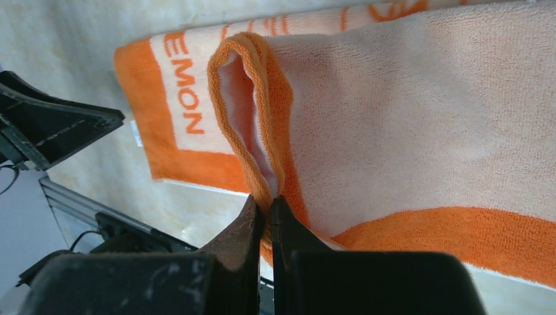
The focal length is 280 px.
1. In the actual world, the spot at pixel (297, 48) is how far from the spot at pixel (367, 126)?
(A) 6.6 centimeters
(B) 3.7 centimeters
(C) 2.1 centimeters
A
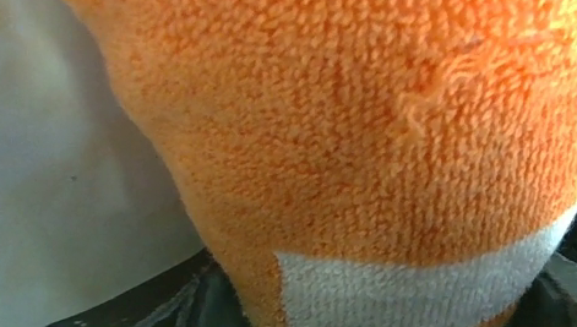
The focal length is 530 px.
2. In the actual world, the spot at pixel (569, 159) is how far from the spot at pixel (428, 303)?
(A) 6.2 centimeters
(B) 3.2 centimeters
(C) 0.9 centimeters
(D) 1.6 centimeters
B
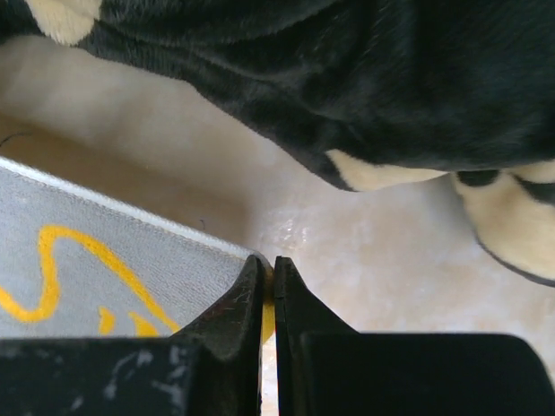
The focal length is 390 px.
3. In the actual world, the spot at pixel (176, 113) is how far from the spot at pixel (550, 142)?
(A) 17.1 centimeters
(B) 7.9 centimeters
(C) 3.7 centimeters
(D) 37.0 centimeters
A
